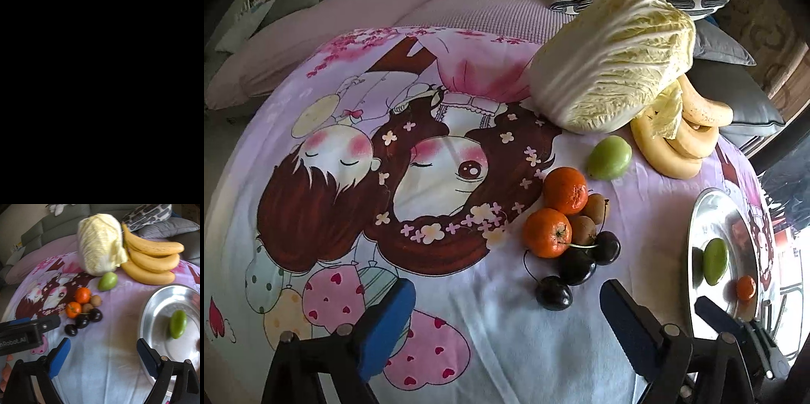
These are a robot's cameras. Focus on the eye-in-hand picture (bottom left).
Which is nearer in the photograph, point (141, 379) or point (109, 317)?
point (141, 379)

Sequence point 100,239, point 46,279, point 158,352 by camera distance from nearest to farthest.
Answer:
point 158,352
point 100,239
point 46,279

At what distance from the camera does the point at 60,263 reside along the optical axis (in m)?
0.374

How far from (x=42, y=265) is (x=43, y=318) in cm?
45.9

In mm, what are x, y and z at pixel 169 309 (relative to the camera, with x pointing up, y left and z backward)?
(-8, -153, -168)

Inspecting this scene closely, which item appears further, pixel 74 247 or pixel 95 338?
pixel 74 247

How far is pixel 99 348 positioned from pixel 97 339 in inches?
0.75

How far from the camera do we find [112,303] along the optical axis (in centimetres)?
20.5

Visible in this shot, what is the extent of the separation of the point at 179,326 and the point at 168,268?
0.478 ft

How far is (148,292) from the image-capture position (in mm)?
204

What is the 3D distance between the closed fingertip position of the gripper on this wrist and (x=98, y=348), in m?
0.047

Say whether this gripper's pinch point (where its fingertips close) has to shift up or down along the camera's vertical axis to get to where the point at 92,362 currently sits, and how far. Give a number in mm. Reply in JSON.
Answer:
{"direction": "down", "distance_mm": 56}

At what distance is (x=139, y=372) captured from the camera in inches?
4.64

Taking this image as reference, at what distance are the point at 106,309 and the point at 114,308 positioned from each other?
1.8 cm

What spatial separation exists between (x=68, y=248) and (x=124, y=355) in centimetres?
66.5

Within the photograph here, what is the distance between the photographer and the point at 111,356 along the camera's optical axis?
144mm

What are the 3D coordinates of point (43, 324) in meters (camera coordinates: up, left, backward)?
(-0.022, 0.068, -0.096)

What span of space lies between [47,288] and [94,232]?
9.28 inches

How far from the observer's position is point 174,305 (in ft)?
0.557

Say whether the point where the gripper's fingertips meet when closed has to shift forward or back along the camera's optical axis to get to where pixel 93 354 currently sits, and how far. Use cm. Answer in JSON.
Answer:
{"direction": "forward", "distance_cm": 2.8}

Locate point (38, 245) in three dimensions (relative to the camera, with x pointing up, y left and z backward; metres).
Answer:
(0.918, 0.929, -1.001)

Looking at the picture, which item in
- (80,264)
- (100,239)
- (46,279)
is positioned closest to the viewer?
(100,239)

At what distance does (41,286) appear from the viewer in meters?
0.296

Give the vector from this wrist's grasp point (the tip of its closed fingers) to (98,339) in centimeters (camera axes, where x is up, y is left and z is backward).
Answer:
(-1.7, 0.7, -4.3)

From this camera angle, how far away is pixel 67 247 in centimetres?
55.5

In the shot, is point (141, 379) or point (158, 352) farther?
point (158, 352)

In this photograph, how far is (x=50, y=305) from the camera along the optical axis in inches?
9.72
